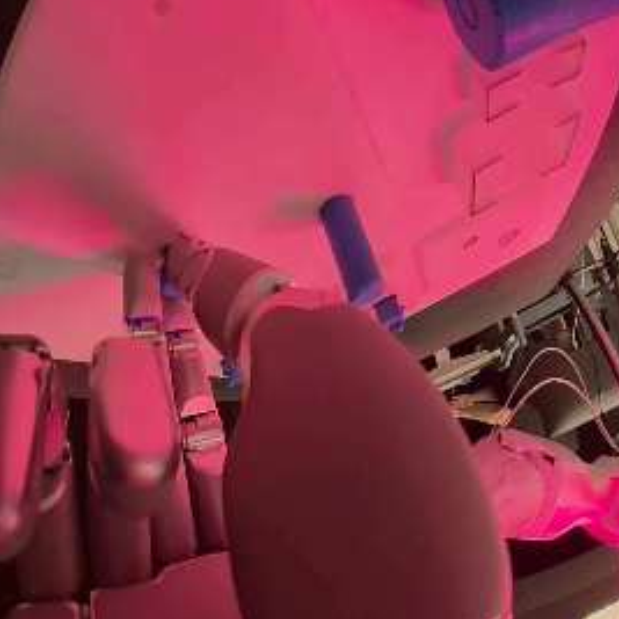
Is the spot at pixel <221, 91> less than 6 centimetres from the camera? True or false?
false
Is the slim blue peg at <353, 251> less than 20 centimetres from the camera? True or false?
true
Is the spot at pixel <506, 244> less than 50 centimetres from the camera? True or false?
true
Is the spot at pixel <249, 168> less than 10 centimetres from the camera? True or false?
false
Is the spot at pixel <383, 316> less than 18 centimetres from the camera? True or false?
false
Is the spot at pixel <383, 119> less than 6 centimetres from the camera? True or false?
false
